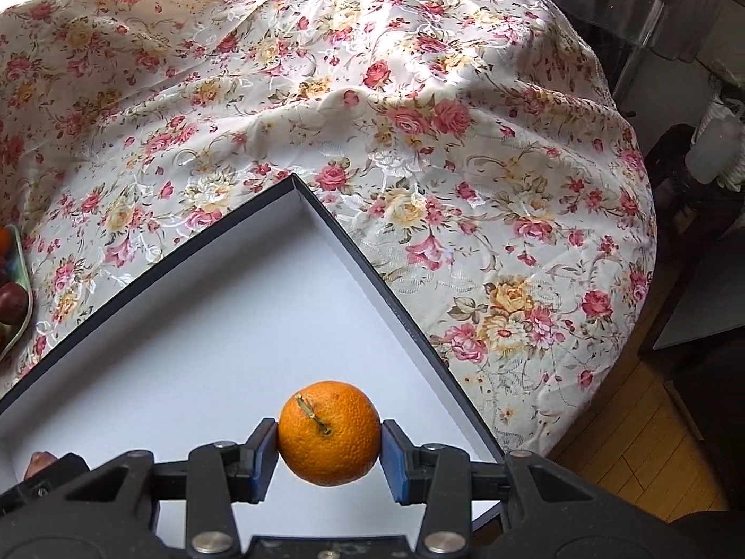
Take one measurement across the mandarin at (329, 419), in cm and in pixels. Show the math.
Real size ≈ 3.6 cm
Endpoints: (329, 380), (329, 487)
Apparent size = 487 − 380 = 107 px
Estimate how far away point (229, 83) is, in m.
0.292
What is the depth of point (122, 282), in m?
0.264
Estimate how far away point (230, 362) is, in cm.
23.5
